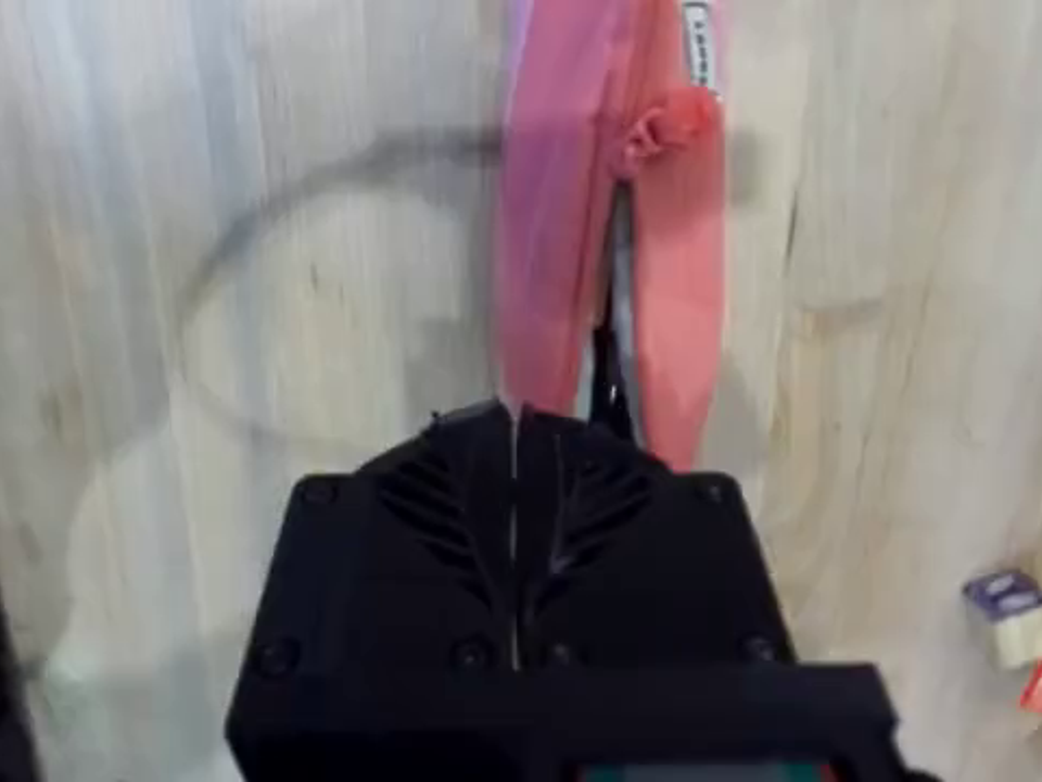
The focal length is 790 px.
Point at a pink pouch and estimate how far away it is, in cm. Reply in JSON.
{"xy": [617, 120], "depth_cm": 24.5}
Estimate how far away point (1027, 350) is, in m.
0.370
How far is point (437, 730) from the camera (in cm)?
11.2
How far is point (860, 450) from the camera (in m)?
0.384
